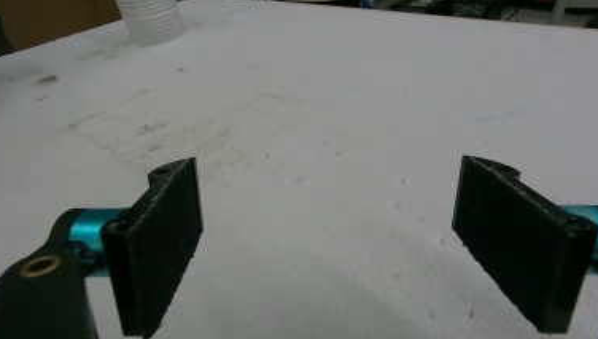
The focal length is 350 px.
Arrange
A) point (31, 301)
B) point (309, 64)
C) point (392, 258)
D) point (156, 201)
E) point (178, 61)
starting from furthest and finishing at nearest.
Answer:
point (178, 61)
point (309, 64)
point (392, 258)
point (156, 201)
point (31, 301)

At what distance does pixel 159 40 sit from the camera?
0.43 m

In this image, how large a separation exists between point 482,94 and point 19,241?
0.30m

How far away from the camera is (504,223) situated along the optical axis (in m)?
0.08

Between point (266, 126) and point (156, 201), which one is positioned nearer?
point (156, 201)

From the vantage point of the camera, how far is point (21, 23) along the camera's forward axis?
1.31 metres

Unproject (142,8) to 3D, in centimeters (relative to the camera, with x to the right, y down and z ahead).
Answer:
(-18.8, -19.2, 40.3)

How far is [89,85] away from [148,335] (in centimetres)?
35.0

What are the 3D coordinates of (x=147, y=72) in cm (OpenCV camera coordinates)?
(-15.9, -10.2, 35.5)

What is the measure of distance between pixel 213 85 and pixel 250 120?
0.08 metres

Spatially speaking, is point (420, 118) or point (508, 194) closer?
point (508, 194)

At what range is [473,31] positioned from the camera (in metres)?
0.35

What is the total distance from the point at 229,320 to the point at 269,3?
503mm

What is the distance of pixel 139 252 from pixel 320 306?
0.293ft

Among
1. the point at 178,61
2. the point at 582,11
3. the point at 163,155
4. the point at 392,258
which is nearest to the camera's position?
the point at 392,258

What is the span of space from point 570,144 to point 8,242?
0.31 metres

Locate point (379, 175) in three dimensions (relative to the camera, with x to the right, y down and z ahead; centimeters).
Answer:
(4.4, 0.3, 19.2)

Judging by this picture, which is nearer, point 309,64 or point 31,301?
point 31,301

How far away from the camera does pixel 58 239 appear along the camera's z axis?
72mm

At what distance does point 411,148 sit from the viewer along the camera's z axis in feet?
0.68

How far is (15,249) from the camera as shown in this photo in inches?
6.89

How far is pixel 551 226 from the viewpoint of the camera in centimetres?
6.7

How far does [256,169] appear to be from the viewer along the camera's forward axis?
0.21 meters
